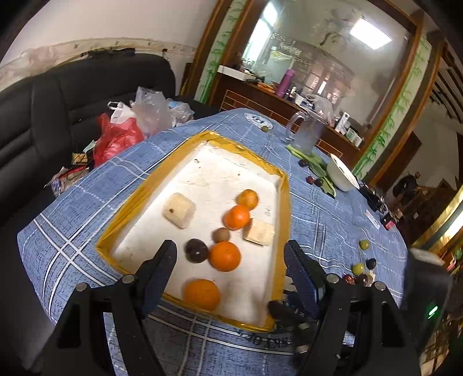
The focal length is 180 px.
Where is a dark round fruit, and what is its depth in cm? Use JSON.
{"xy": [196, 250], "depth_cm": 18.4}
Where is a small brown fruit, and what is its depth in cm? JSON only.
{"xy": [221, 234], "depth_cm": 21.2}
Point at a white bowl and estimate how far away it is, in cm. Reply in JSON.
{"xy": [341, 173], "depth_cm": 45.3}
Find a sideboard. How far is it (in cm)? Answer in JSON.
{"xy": [260, 98], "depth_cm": 110.5}
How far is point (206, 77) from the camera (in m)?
1.308
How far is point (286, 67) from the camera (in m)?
1.085
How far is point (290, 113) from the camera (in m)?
1.080
